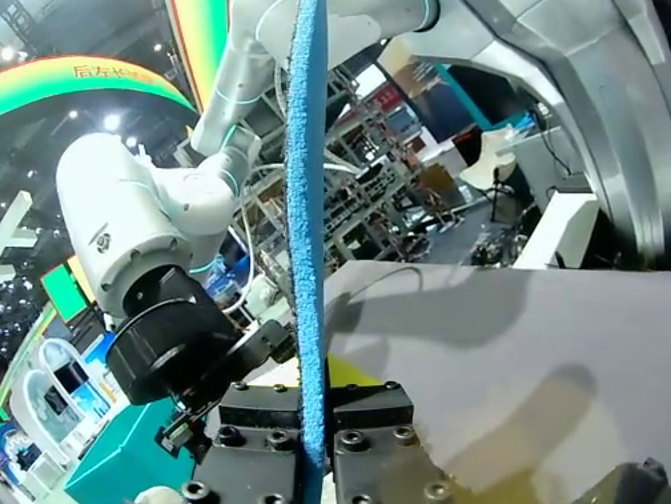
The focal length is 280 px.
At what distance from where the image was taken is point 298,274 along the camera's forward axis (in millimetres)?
69

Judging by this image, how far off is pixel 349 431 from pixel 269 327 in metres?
0.119

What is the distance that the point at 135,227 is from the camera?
16.6cm

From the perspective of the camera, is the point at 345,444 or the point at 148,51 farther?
the point at 148,51

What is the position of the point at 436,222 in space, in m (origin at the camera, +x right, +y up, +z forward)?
(1.065, 0.318, 2.850)

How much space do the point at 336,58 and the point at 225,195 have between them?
0.239 m

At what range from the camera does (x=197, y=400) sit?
0.162 m

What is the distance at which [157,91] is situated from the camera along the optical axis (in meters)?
3.843

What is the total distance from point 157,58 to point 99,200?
20.040 feet

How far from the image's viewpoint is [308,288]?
6.9 cm

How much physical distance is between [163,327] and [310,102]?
4.58 inches

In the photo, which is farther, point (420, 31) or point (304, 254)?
point (420, 31)

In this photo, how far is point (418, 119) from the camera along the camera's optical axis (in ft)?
15.188

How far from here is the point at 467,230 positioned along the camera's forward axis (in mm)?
2307

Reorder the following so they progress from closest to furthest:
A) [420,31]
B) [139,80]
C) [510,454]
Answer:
[510,454], [420,31], [139,80]

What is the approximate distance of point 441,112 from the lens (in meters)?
4.293

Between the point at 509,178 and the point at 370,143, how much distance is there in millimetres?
1394

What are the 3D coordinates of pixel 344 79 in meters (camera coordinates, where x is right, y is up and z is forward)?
(0.093, 1.666, 2.364)

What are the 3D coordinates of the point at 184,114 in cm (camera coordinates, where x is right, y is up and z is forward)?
(-321.7, 297.4, 489.9)

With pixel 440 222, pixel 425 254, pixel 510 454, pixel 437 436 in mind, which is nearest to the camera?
pixel 510 454

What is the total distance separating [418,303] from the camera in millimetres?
444

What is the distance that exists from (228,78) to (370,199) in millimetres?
2263

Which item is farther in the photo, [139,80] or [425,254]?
[139,80]
